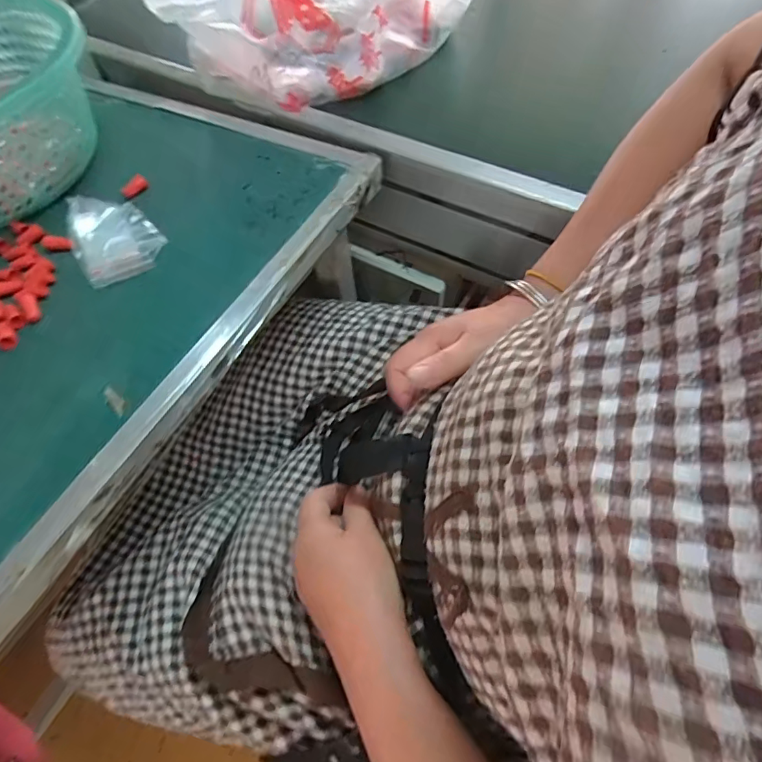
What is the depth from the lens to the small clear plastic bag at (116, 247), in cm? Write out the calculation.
Edges: (71, 241), (167, 242)
Real span across the line of sight ~ 8.2 cm
Span in the image = sqrt((167 - 71)**2 + (242 - 241)**2) = 96 px
Focal length ~ 490 px
Depth = focal length * real span / span in the image = 490 * 8.2 / 96 = 41.9 cm
